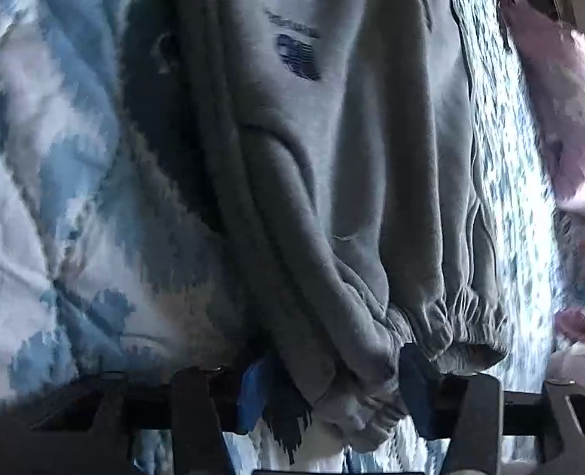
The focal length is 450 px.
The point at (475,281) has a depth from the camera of 28.3 cm.
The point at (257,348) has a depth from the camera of 15.0 cm.
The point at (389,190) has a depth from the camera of 20.7 cm.
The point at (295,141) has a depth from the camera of 14.0 cm.
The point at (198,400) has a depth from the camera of 8.1 cm.
